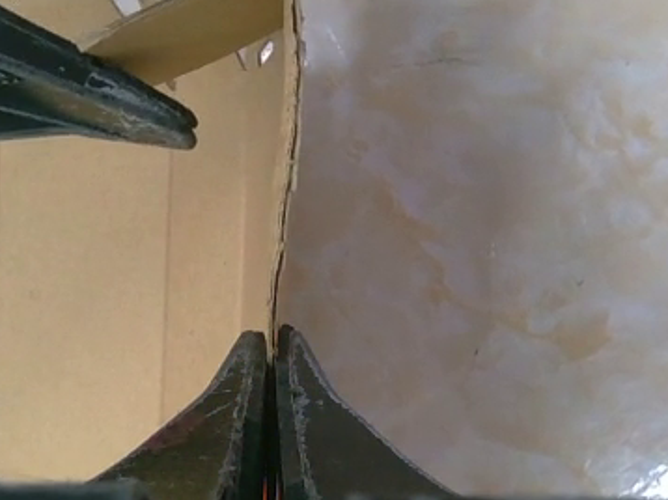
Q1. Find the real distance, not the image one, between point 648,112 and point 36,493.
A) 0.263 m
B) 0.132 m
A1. A

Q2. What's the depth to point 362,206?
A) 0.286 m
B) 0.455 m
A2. A

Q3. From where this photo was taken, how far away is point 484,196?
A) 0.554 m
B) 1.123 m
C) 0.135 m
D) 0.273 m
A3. D

